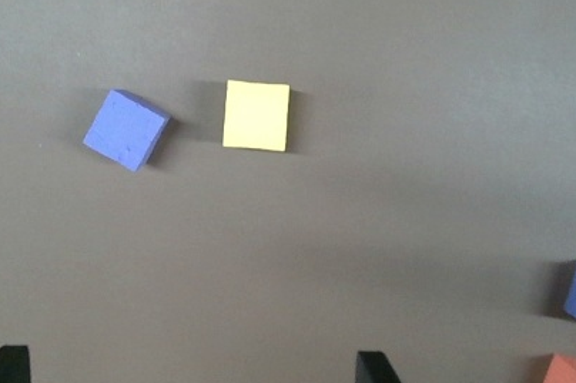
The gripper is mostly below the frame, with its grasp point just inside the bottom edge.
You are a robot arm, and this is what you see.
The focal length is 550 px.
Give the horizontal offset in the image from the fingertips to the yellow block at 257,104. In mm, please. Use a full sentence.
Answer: For the fingers to line up with the yellow block at 257,104, the hand should shift 37mm right.
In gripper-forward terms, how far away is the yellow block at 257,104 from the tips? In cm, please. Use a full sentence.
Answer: Looking down the gripper's axis, the fingertips are behind the yellow block at 257,104 by 37.5cm.
